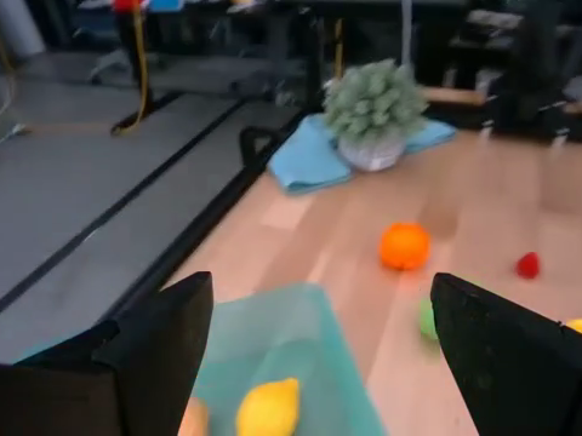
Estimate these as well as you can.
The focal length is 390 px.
- Find the depth of pixel 384,408. Report lengths in cm.
- 31.1 cm
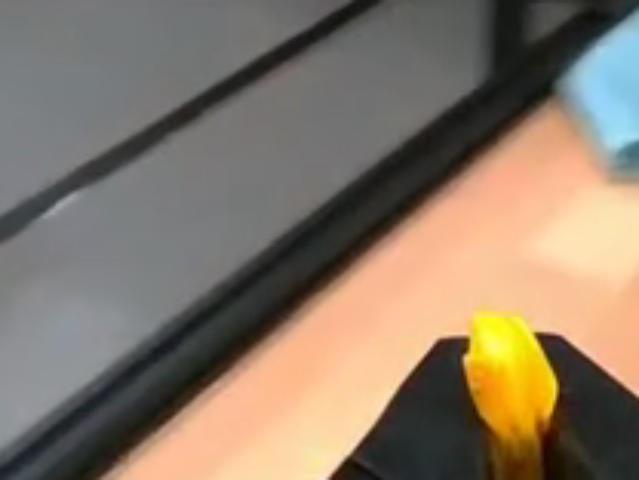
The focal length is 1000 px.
- Find the depth of pixel 99,112. Report lengths in cm.
- 224.7 cm
